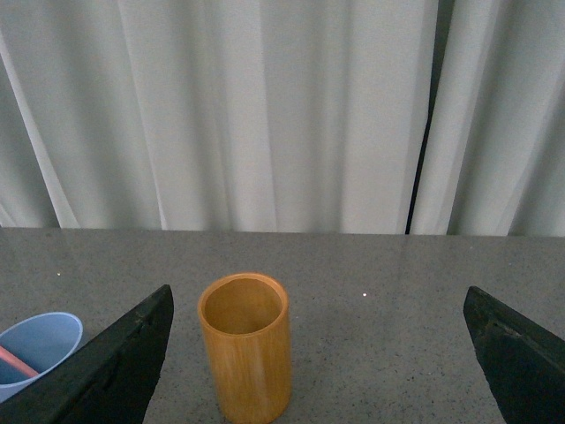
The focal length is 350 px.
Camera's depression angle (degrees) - 29 degrees
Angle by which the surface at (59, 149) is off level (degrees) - 88 degrees
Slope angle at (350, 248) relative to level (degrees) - 0 degrees
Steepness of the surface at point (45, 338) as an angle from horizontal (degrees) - 78 degrees
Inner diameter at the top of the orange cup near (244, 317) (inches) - 2.8 inches
